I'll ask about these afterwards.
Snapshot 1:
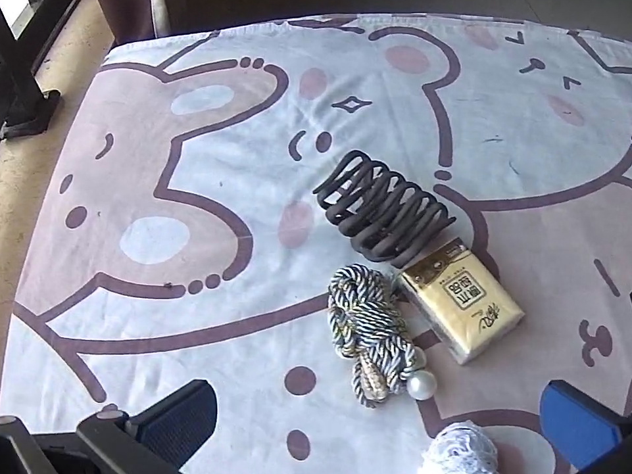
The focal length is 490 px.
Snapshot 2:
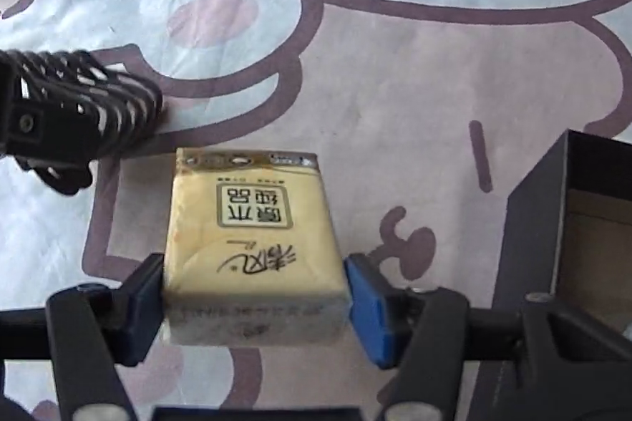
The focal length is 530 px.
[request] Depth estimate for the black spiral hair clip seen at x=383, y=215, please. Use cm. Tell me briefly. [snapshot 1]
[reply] 33.9 cm from the camera.
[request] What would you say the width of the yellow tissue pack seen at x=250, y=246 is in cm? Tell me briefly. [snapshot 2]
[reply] Roughly 4.4 cm.
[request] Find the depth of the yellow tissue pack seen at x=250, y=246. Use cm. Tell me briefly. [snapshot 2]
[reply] Maybe 13.3 cm.
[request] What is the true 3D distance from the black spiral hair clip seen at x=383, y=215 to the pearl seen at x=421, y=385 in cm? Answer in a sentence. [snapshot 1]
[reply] I'd say 11.9 cm.
